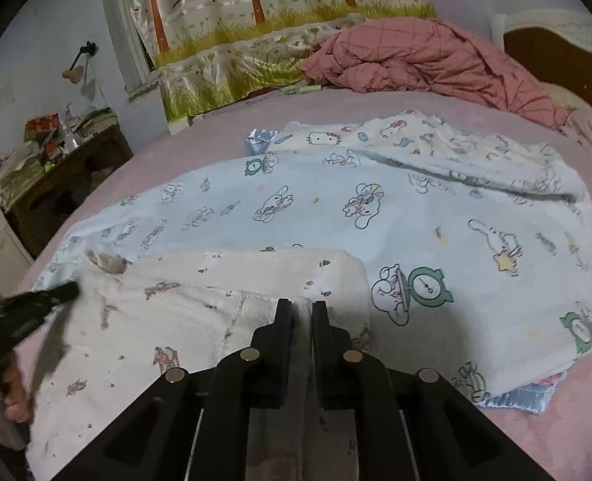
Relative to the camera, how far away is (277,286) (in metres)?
0.139

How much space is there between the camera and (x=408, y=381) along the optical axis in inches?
2.54

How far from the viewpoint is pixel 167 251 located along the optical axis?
0.846ft

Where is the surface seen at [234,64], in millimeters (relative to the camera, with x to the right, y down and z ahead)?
(-302, -853, 939)

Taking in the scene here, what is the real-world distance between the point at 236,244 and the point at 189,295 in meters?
0.093

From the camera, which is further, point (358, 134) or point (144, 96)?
point (144, 96)

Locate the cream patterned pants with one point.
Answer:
(208,295)

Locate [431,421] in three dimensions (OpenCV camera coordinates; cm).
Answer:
(3.5, 4.8, 4.4)

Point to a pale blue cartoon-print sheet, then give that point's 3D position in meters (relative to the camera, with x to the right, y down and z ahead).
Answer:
[303,211], at (0.007, -0.027, 0.230)

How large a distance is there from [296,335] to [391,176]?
187 mm

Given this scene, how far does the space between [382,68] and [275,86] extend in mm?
576

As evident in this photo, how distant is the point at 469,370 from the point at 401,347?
0.039 m

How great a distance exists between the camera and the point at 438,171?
22.0cm

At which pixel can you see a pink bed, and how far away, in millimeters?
(383, 107), 518 millimeters

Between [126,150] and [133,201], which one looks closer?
[133,201]

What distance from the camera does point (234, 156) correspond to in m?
0.445

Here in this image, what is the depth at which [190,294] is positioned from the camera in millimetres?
137

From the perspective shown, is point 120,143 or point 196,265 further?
point 120,143

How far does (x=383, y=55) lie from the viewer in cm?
64.0

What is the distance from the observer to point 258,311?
123 mm
